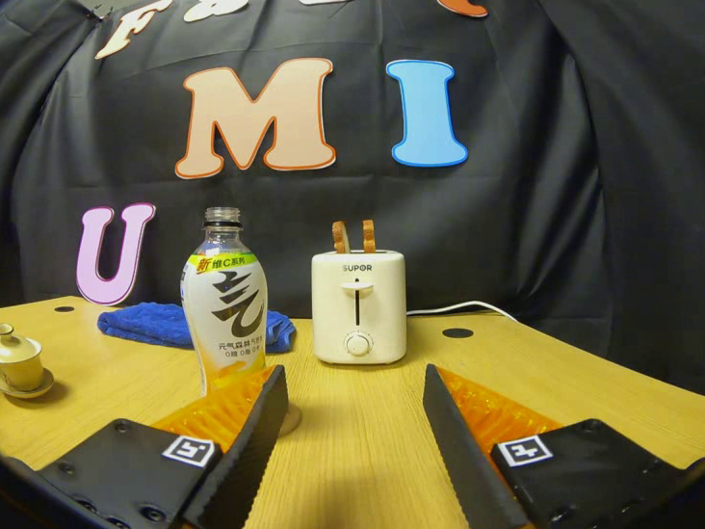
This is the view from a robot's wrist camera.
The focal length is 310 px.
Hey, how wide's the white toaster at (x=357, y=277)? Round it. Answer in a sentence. The real width of the white toaster at (x=357, y=277) is roughly 12 centimeters.
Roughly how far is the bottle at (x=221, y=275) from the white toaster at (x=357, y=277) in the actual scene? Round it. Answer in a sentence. The 3D distance between the bottle at (x=221, y=275) and the white toaster at (x=357, y=277) comes to 23 centimeters.
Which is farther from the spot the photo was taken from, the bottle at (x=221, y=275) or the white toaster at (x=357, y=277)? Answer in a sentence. Checking the bottle at (x=221, y=275) against the white toaster at (x=357, y=277), the farther from the camera turns out to be the white toaster.
